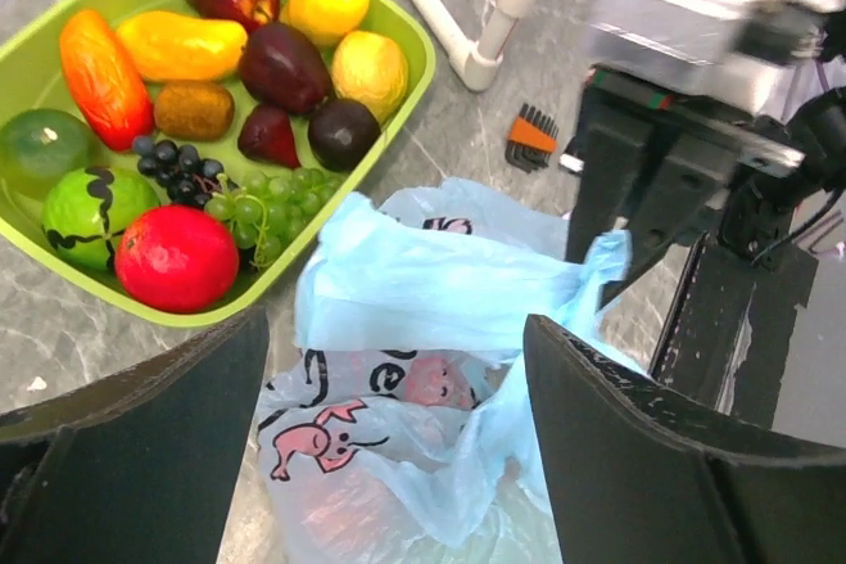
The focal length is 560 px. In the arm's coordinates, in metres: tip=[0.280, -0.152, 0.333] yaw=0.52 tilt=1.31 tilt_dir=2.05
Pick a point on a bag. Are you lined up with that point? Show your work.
Bag: at (397, 429)
Spot straight below the gripper: (352, 421)
Offset right in the image ≈ 0.027 m
Offset up in the image ≈ -0.004 m
Image right, in the arm's axes = (cos(yaw), sin(yaw)) = (cos(0.52), sin(0.52)) = (0.868, 0.497)
Image up, in the arm's axes = (-sin(yaw), cos(yaw)) = (-0.497, 0.868)
Move = offset right · image right + offset up · image up = 0.027 · (0.868, 0.497) + (-0.004) · (-0.497, 0.868) = (0.025, 0.010) m
Goal = tip + move = (0.280, -0.152) + (0.025, 0.010) = (0.305, -0.142) m
Distance to move = √(0.025² + 0.010²) = 0.027 m
Lined up (within 0.02 m)? 0.027 ≥ 0.02, so no
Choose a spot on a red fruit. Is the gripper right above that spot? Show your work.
Red fruit: at (179, 262)
Spot straight below the gripper: (352, 421)
Offset right in the image ≈ -0.119 m
Offset up in the image ≈ 0.100 m
Image right, in the arm's axes = (cos(yaw), sin(yaw)) = (cos(0.52), sin(0.52)) = (0.868, 0.497)
Image up, in the arm's axes = (-sin(yaw), cos(yaw)) = (-0.497, 0.868)
Move = offset right · image right + offset up · image up = -0.119 · (0.868, 0.497) + 0.100 · (-0.497, 0.868) = (-0.153, 0.028) m
Goal = tip + move = (0.280, -0.152) + (-0.153, 0.028) = (0.127, -0.124) m
Distance to move = √((-0.153)² + 0.028²) = 0.156 m
Lined up (within 0.02 m)? 0.156 ≥ 0.02, so no
